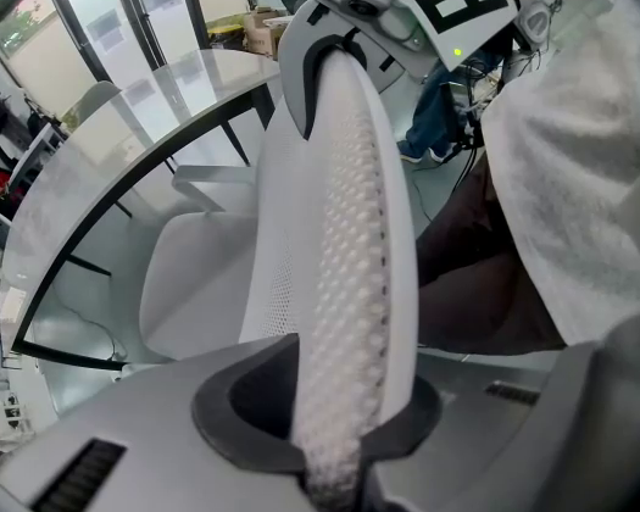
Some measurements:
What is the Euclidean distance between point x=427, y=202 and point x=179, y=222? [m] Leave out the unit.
1.314
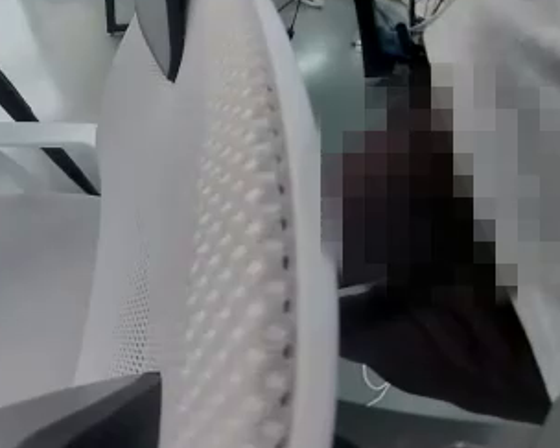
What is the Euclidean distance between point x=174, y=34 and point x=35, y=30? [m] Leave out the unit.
2.047
